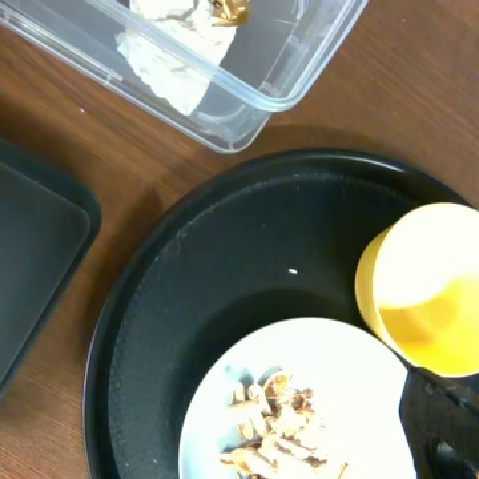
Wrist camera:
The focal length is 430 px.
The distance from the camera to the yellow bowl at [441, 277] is 344 millimeters.
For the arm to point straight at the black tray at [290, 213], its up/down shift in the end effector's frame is 56 millimeters down.
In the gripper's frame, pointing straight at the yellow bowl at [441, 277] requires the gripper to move down.
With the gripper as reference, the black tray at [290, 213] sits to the right.
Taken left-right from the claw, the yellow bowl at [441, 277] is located 197 millimeters right.
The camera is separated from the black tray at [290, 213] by 334 millimeters.
